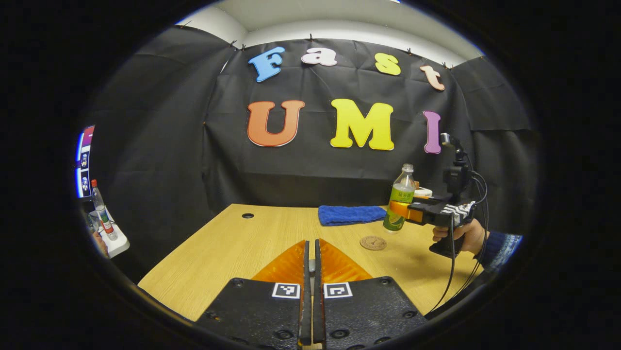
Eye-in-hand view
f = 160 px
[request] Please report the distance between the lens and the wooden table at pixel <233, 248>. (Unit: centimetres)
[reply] 36.7
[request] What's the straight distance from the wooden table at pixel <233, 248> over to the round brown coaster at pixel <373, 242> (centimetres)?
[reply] 42.2
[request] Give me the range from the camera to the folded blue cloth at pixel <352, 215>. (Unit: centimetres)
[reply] 58.8
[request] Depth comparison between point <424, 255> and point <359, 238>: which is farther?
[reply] point <359, 238>
